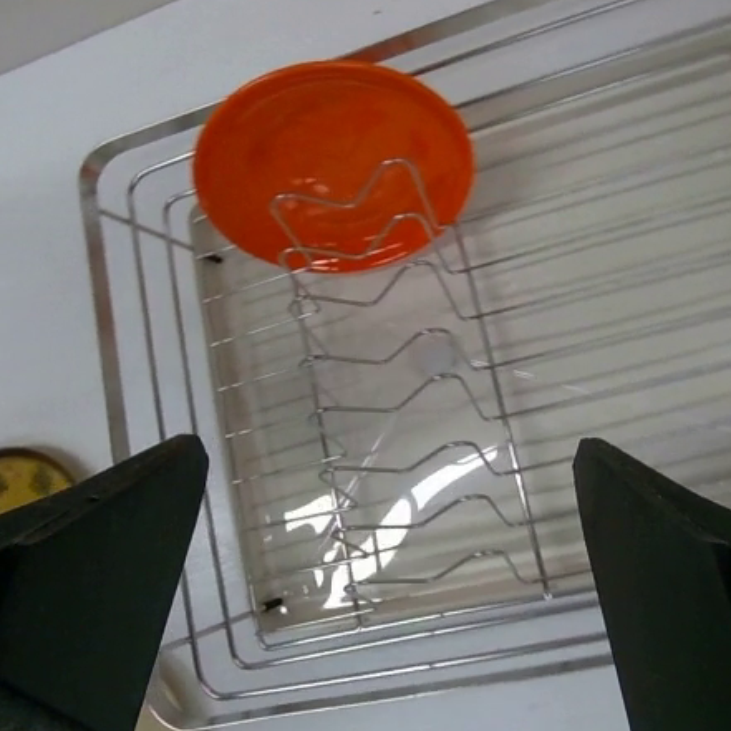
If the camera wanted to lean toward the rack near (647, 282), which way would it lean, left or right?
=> right
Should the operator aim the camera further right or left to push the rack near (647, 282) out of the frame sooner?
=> left
